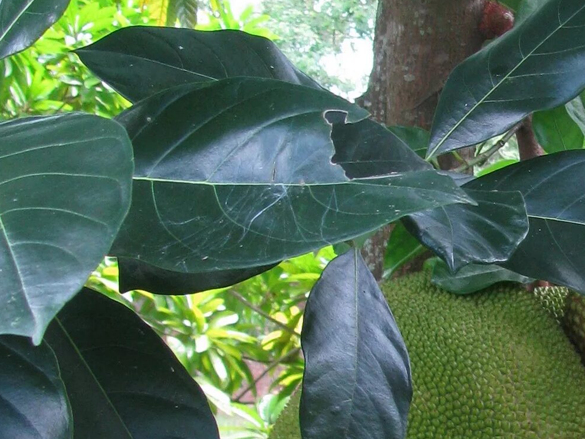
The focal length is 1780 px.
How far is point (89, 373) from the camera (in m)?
0.92
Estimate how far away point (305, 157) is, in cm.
80.7
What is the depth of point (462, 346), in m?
1.19
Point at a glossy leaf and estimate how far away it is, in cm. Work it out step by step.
Position in the image: (249, 178)
Edge pixels: (135, 174), (457, 192)
Size in the image = sqrt((457 - 135)^2 + (192 - 174)^2) = 323 px
Physical size ≈ 14.8 cm
Depth = focal length * physical size / size in the image = 1780 * 14.8 / 323 = 81.6 cm
